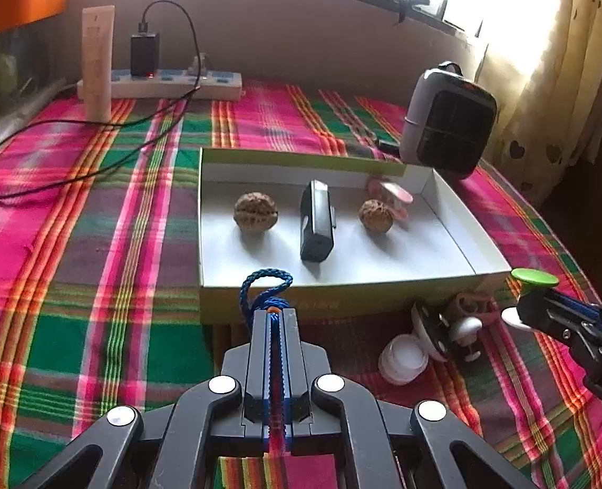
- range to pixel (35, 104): 14 inches
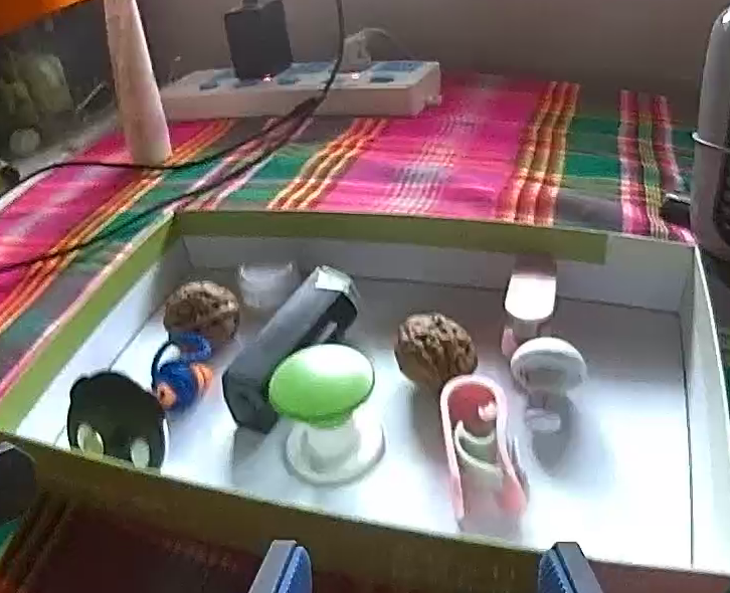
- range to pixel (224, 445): 8 inches
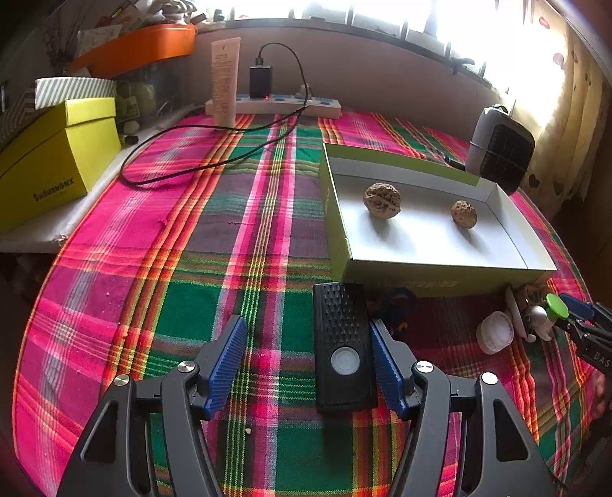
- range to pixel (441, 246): 7 inches
